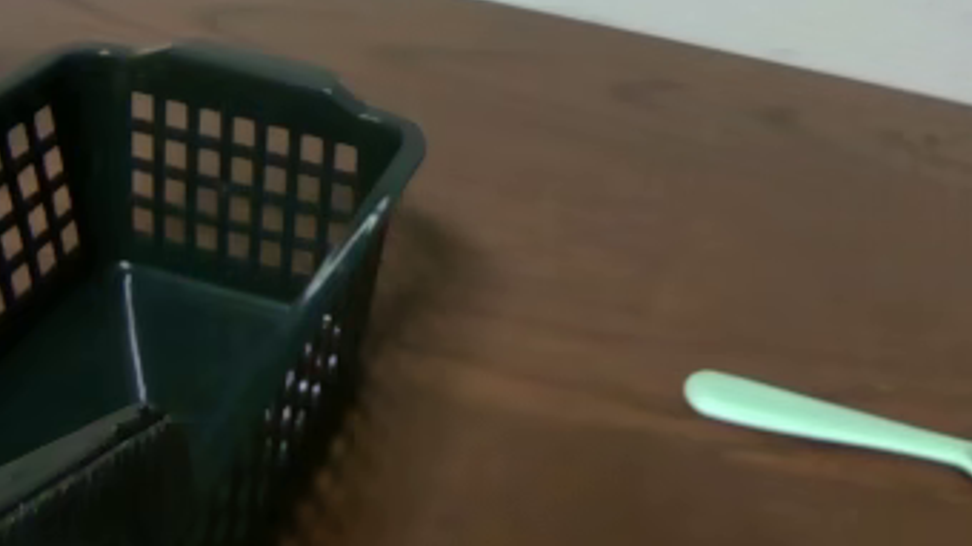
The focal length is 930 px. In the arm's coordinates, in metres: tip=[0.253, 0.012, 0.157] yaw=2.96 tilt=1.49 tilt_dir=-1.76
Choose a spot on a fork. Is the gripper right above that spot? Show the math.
Fork: at (873, 435)
Where the gripper would land: below the picture
Gap right in the picture ~ 0.118 m
Gap up in the picture ~ 0.184 m
Picture right, in the arm's axes = (cos(yaw), sin(yaw)) = (cos(2.96), sin(2.96)) = (-0.984, 0.181)
Picture up, in the arm's axes = (-sin(yaw), cos(yaw)) = (-0.181, -0.984)
Move = gap right * picture right + gap up * picture up = 0.118 * (-0.984, 0.181) + 0.184 * (-0.181, -0.984) = (-0.149, -0.160) m
Goal = tip + move = (0.253, 0.012) + (-0.149, -0.160) = (0.104, -0.148) m
Length of the move = sqrt((-0.149)**2 + (-0.160)**2) = 0.219 m
Lined up (within 0.02 m)? 0.219 >= 0.02, so no
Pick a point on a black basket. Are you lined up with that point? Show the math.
Black basket: at (4, 330)
Where the gripper would land: below the picture
Gap right in the picture ~ -0.178 m
Gap up in the picture ~ 0.161 m
Picture right, in the arm's axes = (cos(yaw), sin(yaw)) = (cos(2.96), sin(2.96)) = (-0.984, 0.181)
Picture up, in the arm's axes = (-sin(yaw), cos(yaw)) = (-0.181, -0.984)
Move = gap right * picture right + gap up * picture up = -0.178 * (-0.984, 0.181) + 0.161 * (-0.181, -0.984) = (0.146, -0.191) m
Goal = tip + move = (0.253, 0.012) + (0.146, -0.191) = (0.399, -0.179) m
Length of the move = sqrt(0.146**2 + (-0.191)**2) = 0.240 m
Lined up (within 0.02 m)? 0.240 >= 0.02, so no
